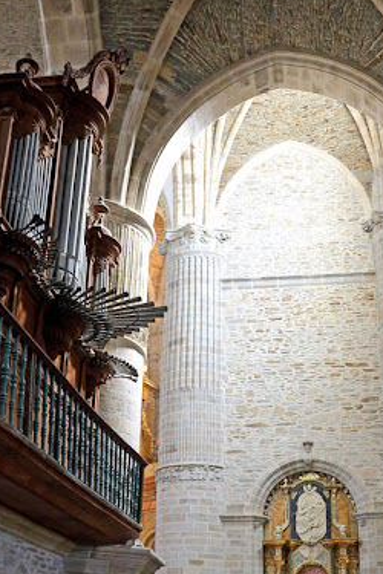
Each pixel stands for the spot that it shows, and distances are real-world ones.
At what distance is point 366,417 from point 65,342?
12.1m

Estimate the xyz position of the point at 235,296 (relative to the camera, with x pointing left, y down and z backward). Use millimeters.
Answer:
(-1122, 241, -21457)

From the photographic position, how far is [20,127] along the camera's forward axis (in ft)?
29.7

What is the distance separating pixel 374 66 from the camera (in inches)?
530

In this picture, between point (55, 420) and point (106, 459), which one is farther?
point (106, 459)

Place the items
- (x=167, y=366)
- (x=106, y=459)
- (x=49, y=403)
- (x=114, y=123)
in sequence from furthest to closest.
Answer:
(x=167, y=366) > (x=114, y=123) > (x=106, y=459) > (x=49, y=403)

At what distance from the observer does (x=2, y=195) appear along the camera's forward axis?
27.3 feet

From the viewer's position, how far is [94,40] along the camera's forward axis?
13.7 metres

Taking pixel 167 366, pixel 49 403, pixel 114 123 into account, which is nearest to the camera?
pixel 49 403

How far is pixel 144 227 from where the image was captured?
42.9 ft

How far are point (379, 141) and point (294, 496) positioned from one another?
29.6ft

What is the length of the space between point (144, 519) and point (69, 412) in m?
16.2

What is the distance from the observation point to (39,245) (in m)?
8.25

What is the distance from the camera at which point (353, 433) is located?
19.4 m

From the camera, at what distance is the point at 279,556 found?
60.4 ft

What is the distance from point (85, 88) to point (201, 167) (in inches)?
418

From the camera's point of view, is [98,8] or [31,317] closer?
[31,317]

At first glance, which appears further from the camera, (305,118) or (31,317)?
(305,118)

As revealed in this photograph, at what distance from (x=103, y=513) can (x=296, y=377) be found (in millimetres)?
12443

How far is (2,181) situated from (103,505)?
333 centimetres

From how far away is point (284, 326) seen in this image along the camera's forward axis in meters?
20.9

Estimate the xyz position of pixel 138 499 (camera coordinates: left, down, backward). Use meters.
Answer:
(0.66, 2.63, -10.22)

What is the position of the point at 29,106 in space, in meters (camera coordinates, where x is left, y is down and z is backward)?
(1.70, -1.90, -9.14)
